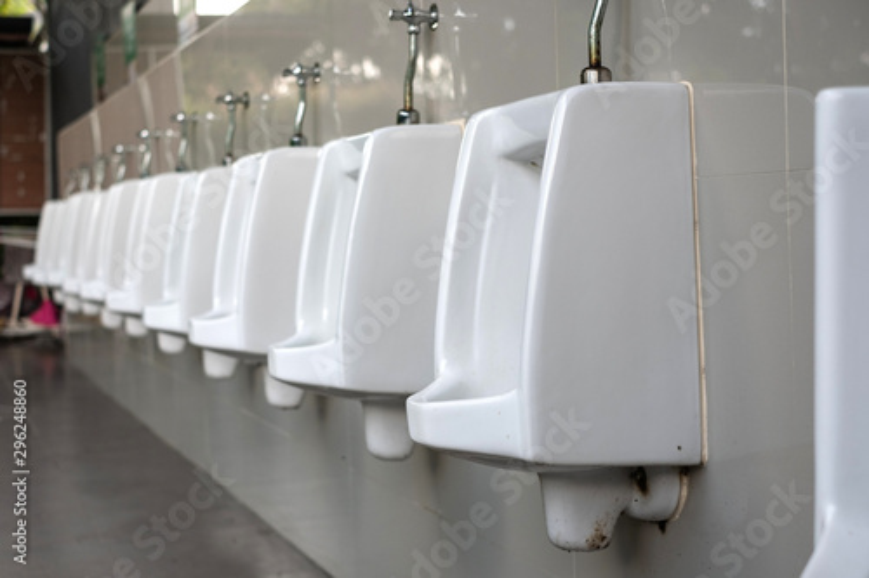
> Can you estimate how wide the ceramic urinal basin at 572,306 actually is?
0.34 m.
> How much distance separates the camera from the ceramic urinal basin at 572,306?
2.56 m.
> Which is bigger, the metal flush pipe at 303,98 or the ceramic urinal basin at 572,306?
The ceramic urinal basin.
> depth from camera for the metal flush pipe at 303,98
4.06 m.
